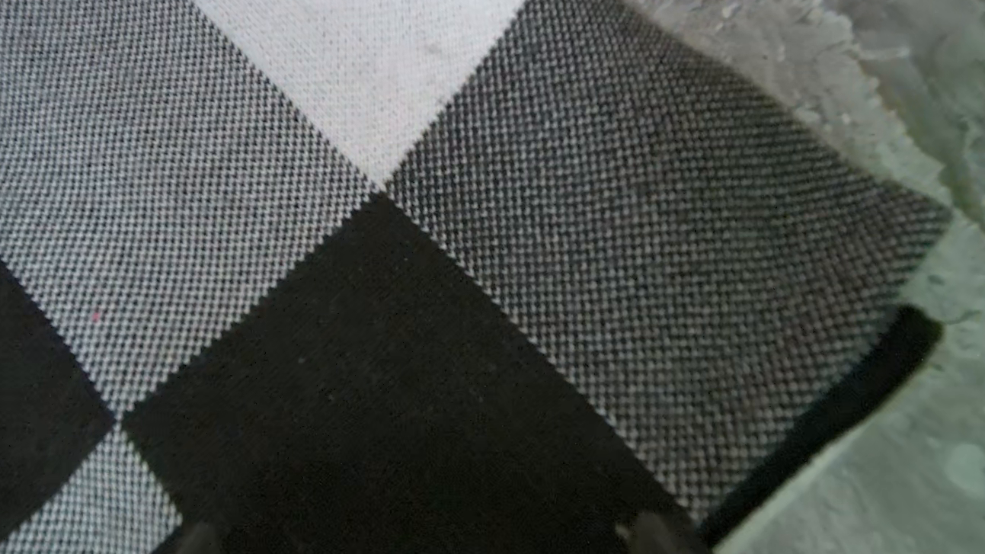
Prompt: Q: fingertip offset to the checked scarf near <181, 135> in gripper frame?
A: 6.0 centimeters to the left, 5.3 centimeters up, 6.1 centimeters forward
B: 6.0 centimeters to the right, 5.3 centimeters down, 6.1 centimeters forward
C: 6.0 centimeters to the right, 5.3 centimeters up, 6.1 centimeters forward
D: 6.0 centimeters to the left, 5.3 centimeters down, 6.1 centimeters forward
Response: A: 6.0 centimeters to the left, 5.3 centimeters up, 6.1 centimeters forward

